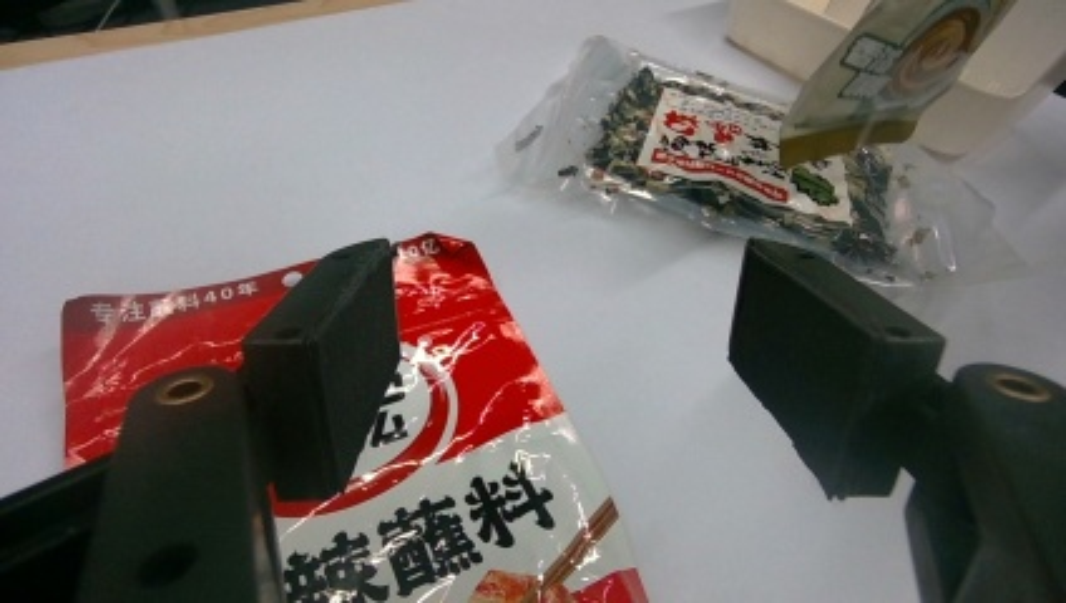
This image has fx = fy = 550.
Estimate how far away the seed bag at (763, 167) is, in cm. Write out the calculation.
Real span ≈ 24.7 cm
Edge pixels: (540, 103), (943, 219)
Span in the image = √((943 - 540)² + (219 - 103)²) = 419 px
Distance from the camera = focal length · real span / span in the image = 550 · 24.7 / 419 = 32.4 cm
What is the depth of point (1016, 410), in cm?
6.4
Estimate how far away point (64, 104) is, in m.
0.296
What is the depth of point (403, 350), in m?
0.211
